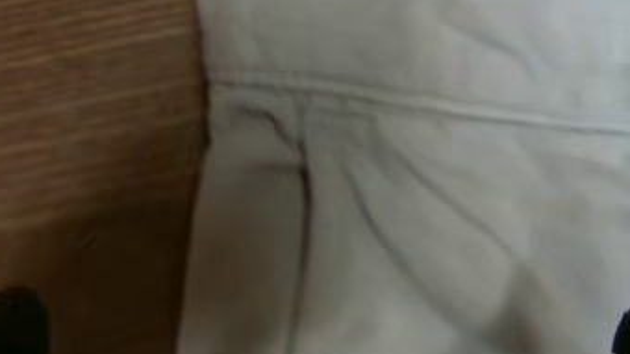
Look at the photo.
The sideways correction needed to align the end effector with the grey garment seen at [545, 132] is 5.6 cm right.
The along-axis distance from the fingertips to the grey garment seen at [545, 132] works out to 6.9 cm.
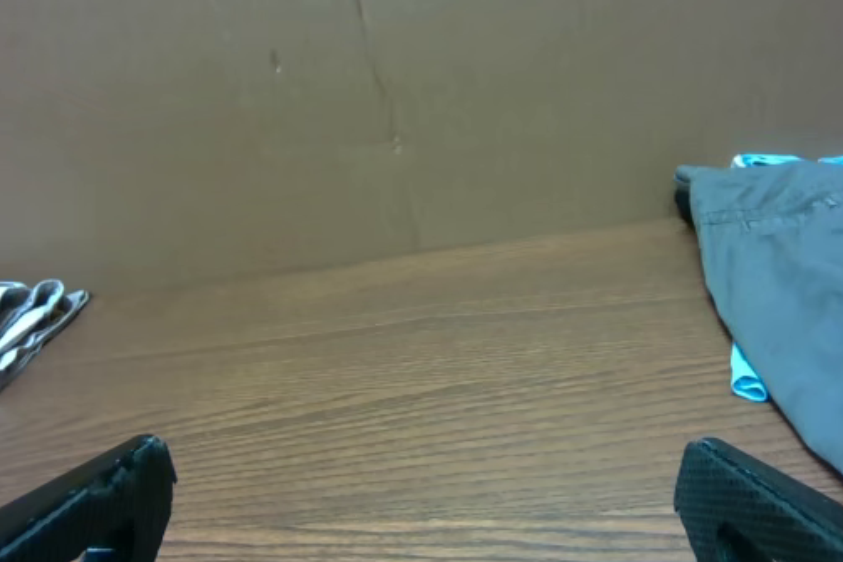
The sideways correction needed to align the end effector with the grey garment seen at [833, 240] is 30.2 cm right.
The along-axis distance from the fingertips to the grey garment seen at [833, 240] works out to 30.2 cm.
